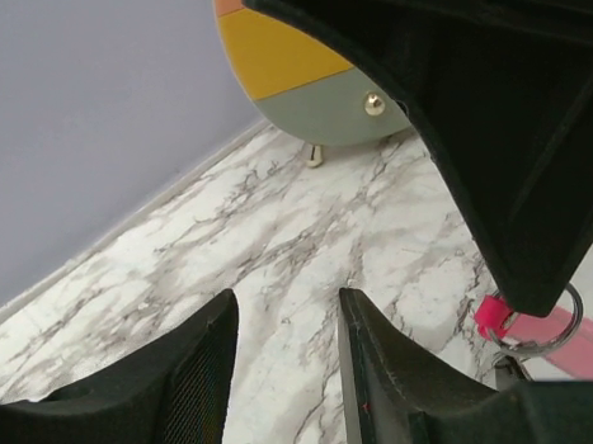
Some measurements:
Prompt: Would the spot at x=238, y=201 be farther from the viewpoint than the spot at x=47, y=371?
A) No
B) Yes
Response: B) Yes

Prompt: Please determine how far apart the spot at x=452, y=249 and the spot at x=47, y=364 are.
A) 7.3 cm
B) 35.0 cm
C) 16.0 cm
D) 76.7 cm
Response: B) 35.0 cm

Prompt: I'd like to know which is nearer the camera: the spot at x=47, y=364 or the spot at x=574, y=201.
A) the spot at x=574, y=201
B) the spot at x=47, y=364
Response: A) the spot at x=574, y=201

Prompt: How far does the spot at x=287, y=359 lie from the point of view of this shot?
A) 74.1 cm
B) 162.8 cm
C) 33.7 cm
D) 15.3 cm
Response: C) 33.7 cm

